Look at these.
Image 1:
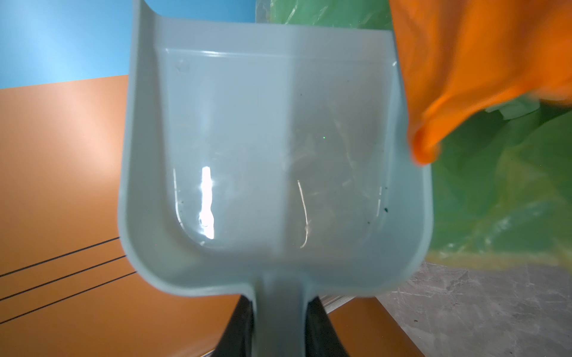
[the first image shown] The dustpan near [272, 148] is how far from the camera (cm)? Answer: About 9.9 cm.
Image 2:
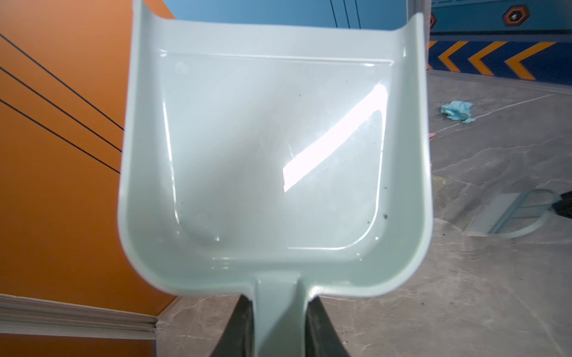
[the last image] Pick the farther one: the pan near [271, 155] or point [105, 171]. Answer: Point [105, 171].
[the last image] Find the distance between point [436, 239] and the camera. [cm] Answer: About 39.5 cm.
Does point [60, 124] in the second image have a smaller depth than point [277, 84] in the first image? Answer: No.
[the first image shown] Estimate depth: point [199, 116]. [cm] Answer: About 9.7 cm.
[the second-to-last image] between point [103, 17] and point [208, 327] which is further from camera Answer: Point [208, 327].
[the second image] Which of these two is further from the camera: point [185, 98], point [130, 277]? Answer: Point [130, 277].
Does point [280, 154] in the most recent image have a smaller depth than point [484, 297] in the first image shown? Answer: Yes.
